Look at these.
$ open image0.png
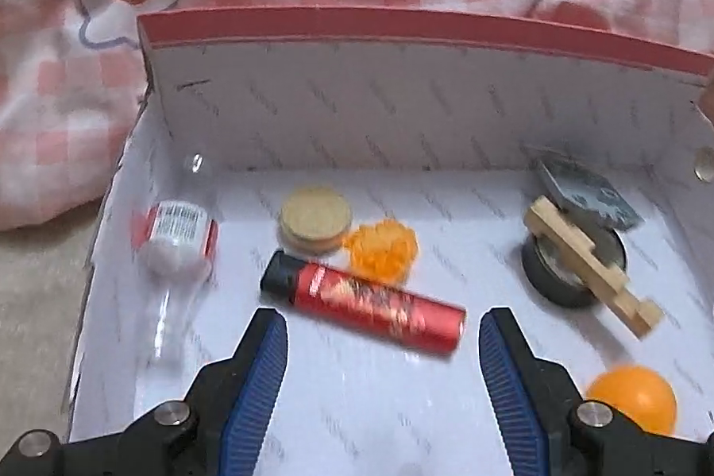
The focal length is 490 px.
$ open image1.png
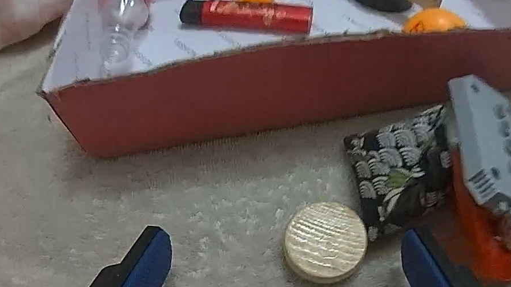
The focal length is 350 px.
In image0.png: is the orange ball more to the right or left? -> right
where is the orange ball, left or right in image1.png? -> right
